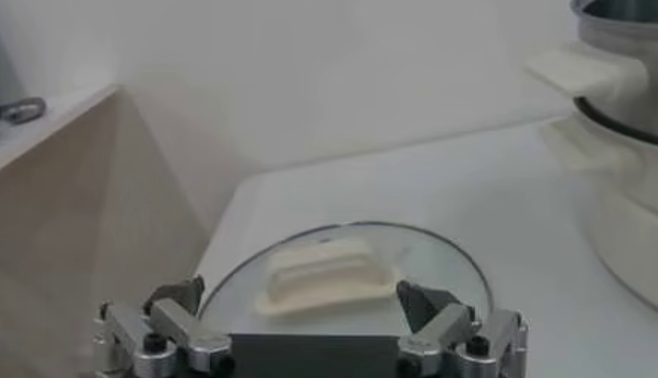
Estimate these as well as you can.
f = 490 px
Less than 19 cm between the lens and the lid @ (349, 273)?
No.
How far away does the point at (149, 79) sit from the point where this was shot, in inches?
29.6 in.
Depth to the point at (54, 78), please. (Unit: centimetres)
76.5 cm.
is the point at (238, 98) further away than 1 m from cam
No.
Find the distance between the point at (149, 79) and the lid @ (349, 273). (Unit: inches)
19.8 in.
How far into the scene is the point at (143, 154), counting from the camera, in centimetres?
81.2 cm.
